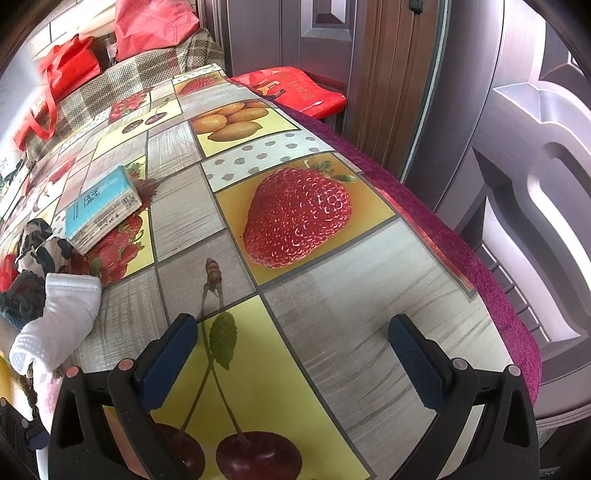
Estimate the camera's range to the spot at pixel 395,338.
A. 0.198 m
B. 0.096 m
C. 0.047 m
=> B
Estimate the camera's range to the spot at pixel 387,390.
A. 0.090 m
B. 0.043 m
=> A
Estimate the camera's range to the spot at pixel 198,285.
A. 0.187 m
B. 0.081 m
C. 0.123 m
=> C
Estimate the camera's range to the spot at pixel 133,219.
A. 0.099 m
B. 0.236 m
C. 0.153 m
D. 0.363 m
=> C
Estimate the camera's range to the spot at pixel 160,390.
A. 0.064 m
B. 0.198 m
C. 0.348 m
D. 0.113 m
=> A
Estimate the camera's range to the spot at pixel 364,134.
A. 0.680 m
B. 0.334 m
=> B
